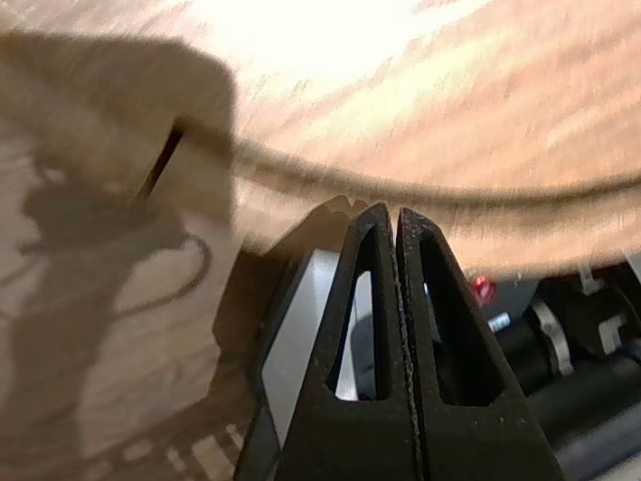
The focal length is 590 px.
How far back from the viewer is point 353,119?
0.144 m

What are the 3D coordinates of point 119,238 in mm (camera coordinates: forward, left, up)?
(799, 263, 3)

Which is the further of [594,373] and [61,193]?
[61,193]

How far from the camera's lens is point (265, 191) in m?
0.144

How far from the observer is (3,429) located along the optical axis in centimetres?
85.1

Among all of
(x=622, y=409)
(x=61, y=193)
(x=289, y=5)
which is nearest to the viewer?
(x=289, y=5)

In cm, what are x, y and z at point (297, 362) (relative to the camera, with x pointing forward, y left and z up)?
(58.0, 2.0, -11.9)

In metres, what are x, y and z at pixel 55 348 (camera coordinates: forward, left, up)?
(0.830, 0.361, -0.149)

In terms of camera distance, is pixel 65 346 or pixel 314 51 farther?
pixel 65 346

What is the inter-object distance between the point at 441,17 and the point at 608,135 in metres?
0.061

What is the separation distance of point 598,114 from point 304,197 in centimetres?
8.7

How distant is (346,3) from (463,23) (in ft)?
0.103

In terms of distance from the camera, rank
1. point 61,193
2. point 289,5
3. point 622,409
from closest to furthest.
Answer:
1. point 289,5
2. point 622,409
3. point 61,193

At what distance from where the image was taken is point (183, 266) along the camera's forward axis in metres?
0.827

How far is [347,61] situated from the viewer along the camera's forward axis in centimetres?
13.9

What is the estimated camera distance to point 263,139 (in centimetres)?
14.1

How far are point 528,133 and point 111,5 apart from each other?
10.8 cm

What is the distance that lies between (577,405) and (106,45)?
0.434 metres

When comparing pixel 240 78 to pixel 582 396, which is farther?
pixel 582 396

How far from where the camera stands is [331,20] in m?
0.136

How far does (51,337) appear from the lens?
82.3 cm

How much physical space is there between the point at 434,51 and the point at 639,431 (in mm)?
325

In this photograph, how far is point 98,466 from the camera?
90.0 centimetres
